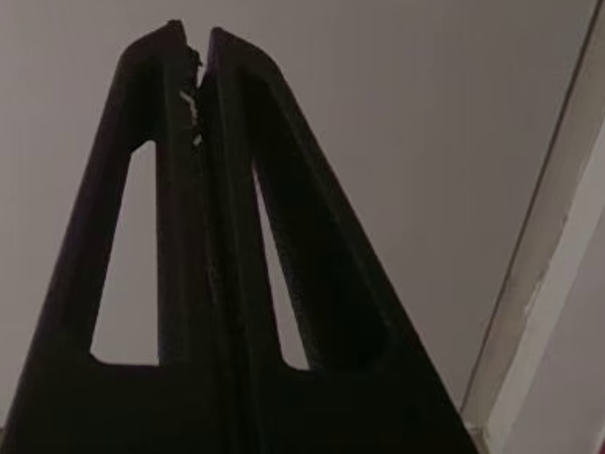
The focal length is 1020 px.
**If you measured straight from the spot at pixel column 78, row 14 to the spot at pixel column 527, row 264 with a ruler, what would you get? Round it. Answer in a sentence.**
The Euclidean distance from the spot at pixel column 78, row 14 to the spot at pixel column 527, row 264 measures 0.68 m.

**How far does the camera sit from the spot at pixel column 61, row 178? Round it. Answer in a sentence.**
The spot at pixel column 61, row 178 sits 1.12 m from the camera.

**From the camera's point of view, is the spot at pixel column 362, row 145 or the spot at pixel column 8, row 25 farther away? Answer in a sentence.**
As for the spot at pixel column 8, row 25 and the spot at pixel column 362, row 145, the farther away is the spot at pixel column 362, row 145.

**What's the range from the camera to the spot at pixel column 357, row 103? Round it. Answer in a sentence.**
The spot at pixel column 357, row 103 appears at a camera distance of 1.09 m.

**What is the distance between the spot at pixel column 8, row 25 and the spot at pixel column 477, row 122, measured point to point? Round it. Answer in a sentence.**
The distance from the spot at pixel column 8, row 25 to the spot at pixel column 477, row 122 is 0.51 m.

**Please compare the spot at pixel column 477, row 122 and the spot at pixel column 78, row 14 and say which is nearer to the camera. Answer in a sentence.**
Comparing the spot at pixel column 477, row 122 and the spot at pixel column 78, row 14, the smaller distance from the camera belongs to the spot at pixel column 78, row 14.

**what depth is the spot at pixel column 527, row 264 at
Round it. Answer in a sentence.**
Measured from the camera, the spot at pixel column 527, row 264 is 1.36 m away.

